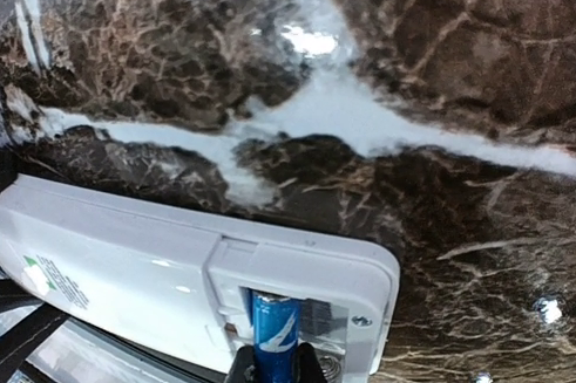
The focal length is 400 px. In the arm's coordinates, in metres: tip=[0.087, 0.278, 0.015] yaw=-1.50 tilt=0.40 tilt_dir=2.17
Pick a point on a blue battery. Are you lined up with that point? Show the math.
Blue battery: pixel (275, 313)
Going straight down, the gripper lands at: (274, 360)
Gap right in the image ~ 0.001 m
Gap up in the image ~ 0.027 m
Image right, in the arm's axes = (cos(yaw), sin(yaw)) = (cos(-1.50), sin(-1.50)) = (0.071, -0.997)
Image up, in the arm's axes = (-sin(yaw), cos(yaw)) = (0.997, 0.071)
Move = gap right * image right + gap up * image up = 0.001 * (0.071, -0.997) + 0.027 * (0.997, 0.071) = (0.027, 0.001) m
Goal = tip + move = (0.087, 0.278) + (0.027, 0.001) = (0.114, 0.279) m
Distance to move = sqrt(0.027**2 + 0.001**2) = 0.027 m
Lined up (within 0.02 m)? 0.027 >= 0.02, so no
